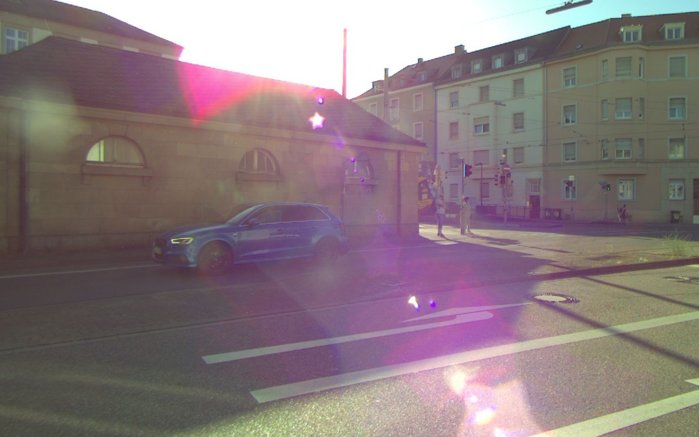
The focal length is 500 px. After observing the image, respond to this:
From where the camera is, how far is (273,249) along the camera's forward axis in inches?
425

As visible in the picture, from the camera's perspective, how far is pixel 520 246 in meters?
15.3

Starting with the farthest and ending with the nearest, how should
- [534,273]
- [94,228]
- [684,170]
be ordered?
[684,170] > [94,228] > [534,273]

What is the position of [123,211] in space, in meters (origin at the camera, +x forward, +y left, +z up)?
(13.73, 6.04, 0.20)

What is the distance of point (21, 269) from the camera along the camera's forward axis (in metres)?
10.2

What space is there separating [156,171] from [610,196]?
40677 millimetres

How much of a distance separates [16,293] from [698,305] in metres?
9.89

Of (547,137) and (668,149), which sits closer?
(668,149)

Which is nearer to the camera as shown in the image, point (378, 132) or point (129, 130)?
point (129, 130)

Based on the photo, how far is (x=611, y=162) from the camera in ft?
139

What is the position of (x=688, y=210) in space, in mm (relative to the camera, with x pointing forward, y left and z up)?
(41633, -28993, 673)

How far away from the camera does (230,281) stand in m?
8.71

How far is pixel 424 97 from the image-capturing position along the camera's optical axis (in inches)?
2319

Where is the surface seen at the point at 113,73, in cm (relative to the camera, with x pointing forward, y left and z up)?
(1461, 678, 402)

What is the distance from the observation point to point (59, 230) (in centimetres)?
1285

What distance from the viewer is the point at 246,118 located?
15674 millimetres

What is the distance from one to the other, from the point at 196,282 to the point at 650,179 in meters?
44.5

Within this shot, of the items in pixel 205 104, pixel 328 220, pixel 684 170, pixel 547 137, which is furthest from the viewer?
pixel 547 137

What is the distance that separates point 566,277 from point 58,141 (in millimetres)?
12079

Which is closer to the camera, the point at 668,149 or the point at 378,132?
the point at 378,132

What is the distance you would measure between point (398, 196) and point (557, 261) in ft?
34.3

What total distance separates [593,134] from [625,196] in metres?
5.96

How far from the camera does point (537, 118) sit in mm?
47784
